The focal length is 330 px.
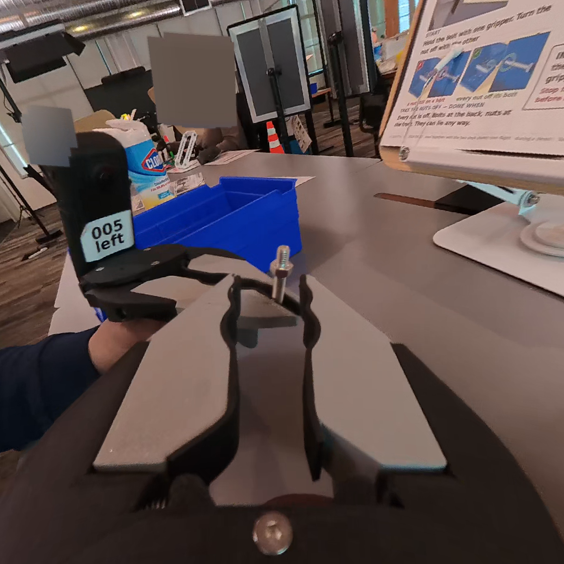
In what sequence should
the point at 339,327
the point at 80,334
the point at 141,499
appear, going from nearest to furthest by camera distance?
1. the point at 141,499
2. the point at 339,327
3. the point at 80,334

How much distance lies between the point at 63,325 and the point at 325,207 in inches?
19.21

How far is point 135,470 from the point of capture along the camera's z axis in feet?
0.192

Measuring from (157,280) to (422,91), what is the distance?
1.052 feet

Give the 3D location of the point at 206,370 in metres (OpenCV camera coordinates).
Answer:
(-0.020, 0.023, 0.083)

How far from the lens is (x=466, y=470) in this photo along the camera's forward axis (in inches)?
2.39

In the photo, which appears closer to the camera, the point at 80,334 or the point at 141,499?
the point at 141,499

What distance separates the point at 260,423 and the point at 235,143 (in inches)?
74.41

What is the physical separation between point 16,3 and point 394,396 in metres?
6.614

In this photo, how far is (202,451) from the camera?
0.064m

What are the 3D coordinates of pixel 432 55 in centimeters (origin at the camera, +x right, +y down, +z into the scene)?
(14.5, -21.7, 34.2)

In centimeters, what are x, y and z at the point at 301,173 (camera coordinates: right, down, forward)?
(5.0, -27.8, 88.9)

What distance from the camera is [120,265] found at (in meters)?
0.225

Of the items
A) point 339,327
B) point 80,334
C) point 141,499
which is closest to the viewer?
point 141,499

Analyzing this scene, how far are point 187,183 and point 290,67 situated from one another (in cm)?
56.3

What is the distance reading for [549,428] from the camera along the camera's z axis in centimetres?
19.7

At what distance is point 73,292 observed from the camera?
24.00 inches

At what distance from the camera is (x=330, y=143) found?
4.990m

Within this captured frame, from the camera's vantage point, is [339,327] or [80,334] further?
[80,334]

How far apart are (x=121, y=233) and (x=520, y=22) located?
0.340m

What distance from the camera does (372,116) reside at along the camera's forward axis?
2.912m

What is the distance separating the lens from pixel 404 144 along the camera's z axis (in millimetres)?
354
